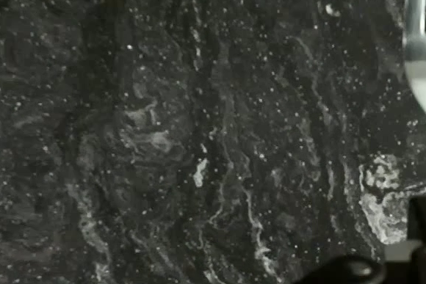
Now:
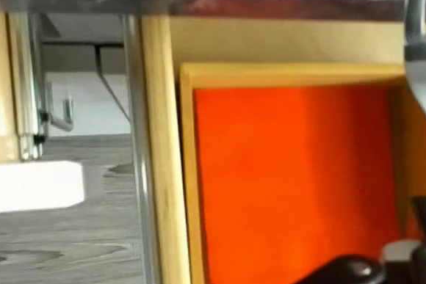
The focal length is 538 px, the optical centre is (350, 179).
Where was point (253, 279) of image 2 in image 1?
out of view
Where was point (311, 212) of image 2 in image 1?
out of view
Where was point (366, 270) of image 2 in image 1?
on the gripper
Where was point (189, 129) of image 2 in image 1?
out of view
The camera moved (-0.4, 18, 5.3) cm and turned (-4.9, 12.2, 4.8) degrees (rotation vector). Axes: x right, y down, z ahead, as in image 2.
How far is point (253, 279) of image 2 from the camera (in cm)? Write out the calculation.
Match in image 1: out of view, so can't triangulate
Depth by eye: about 34.1 cm
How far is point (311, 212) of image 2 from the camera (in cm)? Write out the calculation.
Match in image 1: out of view, so can't triangulate
Depth by eye: about 35.4 cm
